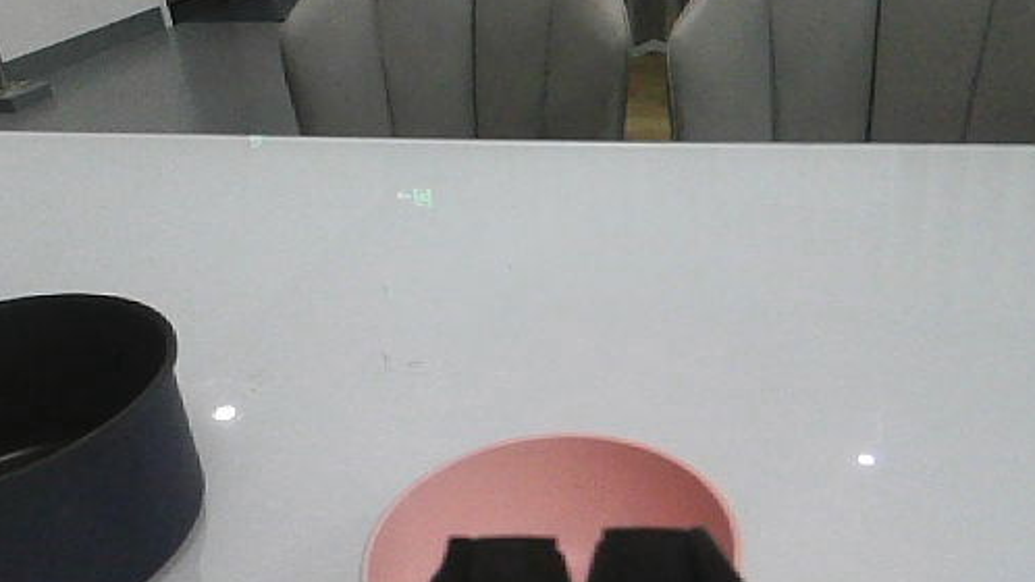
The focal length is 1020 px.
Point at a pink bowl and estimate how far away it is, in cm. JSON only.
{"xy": [562, 491], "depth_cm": 42.8}
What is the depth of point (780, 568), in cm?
43.4
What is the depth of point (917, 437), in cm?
50.8
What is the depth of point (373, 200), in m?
0.845
